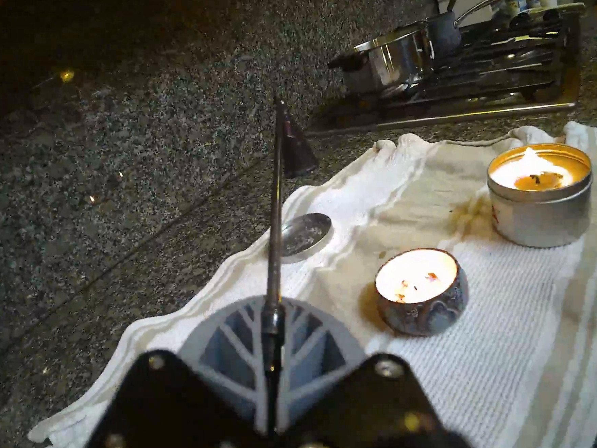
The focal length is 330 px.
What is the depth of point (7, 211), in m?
0.449
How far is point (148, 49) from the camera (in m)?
0.569
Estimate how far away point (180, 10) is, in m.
0.599
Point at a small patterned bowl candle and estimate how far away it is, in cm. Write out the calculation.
Location: (420, 283)
Edges: (376, 296), (467, 288)
Span in pixels = sqrt((467 - 376)**2 + (296 - 288)**2) = 91 px
Physical span ~ 5.8 cm
Depth = focal length * physical span / span in pixels = 330 * 5.8 / 91 = 21.0 cm
